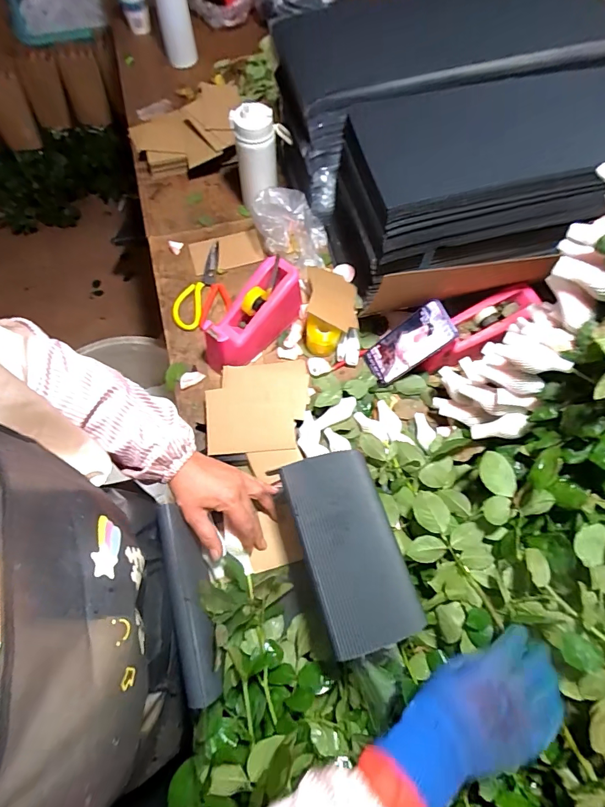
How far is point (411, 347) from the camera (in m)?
0.697
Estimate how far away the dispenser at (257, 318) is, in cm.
72.5
